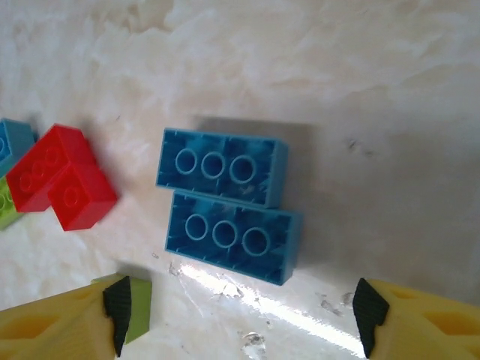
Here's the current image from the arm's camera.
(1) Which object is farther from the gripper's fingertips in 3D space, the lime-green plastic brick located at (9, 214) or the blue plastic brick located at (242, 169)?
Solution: the lime-green plastic brick
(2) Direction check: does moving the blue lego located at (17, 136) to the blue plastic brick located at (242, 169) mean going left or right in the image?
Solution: right
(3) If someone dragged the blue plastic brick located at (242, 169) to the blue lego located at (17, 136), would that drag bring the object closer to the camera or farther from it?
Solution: farther
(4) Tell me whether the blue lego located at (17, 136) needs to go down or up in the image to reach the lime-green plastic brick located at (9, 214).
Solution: down
